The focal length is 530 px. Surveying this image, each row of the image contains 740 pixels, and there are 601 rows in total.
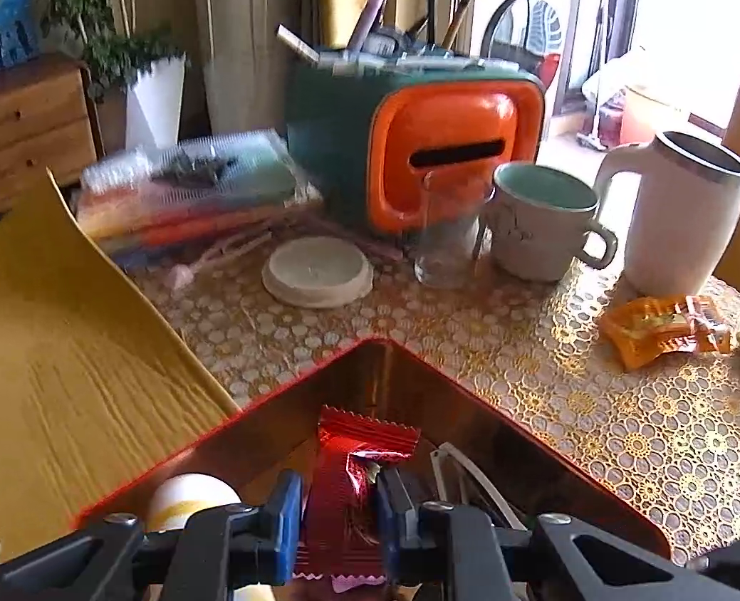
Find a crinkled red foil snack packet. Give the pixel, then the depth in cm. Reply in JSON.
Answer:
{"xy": [351, 485], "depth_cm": 14.2}

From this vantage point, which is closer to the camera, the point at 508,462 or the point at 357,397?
the point at 508,462

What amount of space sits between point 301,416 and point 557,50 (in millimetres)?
2110

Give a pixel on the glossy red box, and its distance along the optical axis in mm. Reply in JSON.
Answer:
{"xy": [520, 431], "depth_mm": 225}

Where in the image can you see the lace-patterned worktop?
(592, 392)

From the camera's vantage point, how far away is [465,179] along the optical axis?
0.402 metres

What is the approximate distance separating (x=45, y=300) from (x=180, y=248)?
0.119m

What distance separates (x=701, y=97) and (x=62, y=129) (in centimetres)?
270.7

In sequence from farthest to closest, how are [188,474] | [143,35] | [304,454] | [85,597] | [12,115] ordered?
1. [143,35]
2. [12,115]
3. [304,454]
4. [188,474]
5. [85,597]

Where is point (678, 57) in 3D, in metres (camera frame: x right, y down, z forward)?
(1.561, -1.263, 2.172)

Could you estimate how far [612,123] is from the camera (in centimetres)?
231.6

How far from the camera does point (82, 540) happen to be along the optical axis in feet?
0.246

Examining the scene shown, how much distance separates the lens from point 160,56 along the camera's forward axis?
1327 millimetres

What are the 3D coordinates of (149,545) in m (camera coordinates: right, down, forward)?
(-0.039, 0.043, 0.083)

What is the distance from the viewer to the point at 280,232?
0.450m

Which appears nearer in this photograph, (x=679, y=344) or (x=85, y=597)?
(x=85, y=597)

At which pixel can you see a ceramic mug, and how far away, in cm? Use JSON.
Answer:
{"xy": [542, 221], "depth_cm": 37.8}

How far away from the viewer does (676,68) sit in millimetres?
2205

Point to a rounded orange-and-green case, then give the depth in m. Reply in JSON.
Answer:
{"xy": [435, 161], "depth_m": 0.408}

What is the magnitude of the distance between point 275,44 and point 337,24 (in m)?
0.239

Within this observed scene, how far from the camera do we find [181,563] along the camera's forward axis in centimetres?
7.2

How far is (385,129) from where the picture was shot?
370mm
